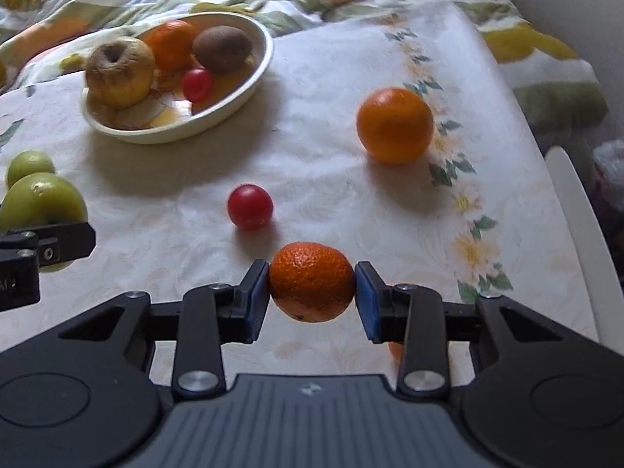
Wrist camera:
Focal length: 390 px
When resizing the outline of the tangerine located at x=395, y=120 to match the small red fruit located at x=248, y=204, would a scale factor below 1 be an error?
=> no
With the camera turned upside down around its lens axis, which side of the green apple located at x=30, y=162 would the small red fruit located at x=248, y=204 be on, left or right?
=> left
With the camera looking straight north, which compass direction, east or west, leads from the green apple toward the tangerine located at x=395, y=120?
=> east
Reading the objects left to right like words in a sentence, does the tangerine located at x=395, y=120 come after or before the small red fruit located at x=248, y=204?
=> after
